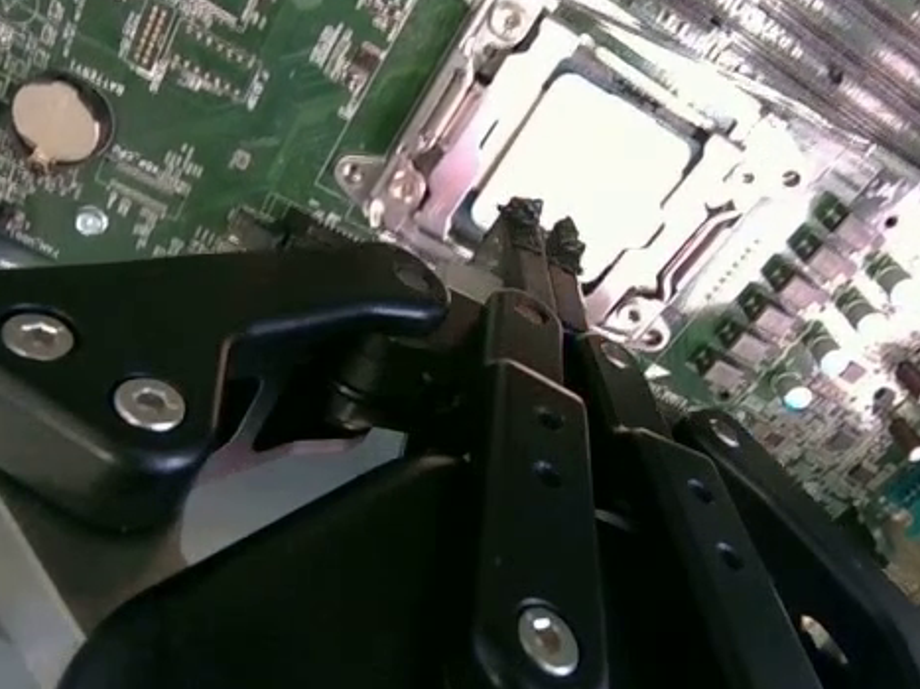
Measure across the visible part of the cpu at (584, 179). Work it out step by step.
Actual span ≈ 4.2 cm
Edge pixels: (513, 142), (660, 218)
Span in the image = sqrt((660 - 513)^2 + (218 - 142)^2) = 165 px
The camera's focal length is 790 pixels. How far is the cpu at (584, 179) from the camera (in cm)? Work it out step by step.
Depth = focal length * actual span / span in the image = 790 * 4.2 / 165 = 20.1 cm
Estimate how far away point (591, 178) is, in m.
0.19
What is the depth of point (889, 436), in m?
0.24
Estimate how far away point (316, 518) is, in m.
0.07
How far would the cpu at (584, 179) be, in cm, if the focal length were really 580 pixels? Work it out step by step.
Depth = focal length * actual span / span in the image = 580 * 4.2 / 165 = 14.8 cm
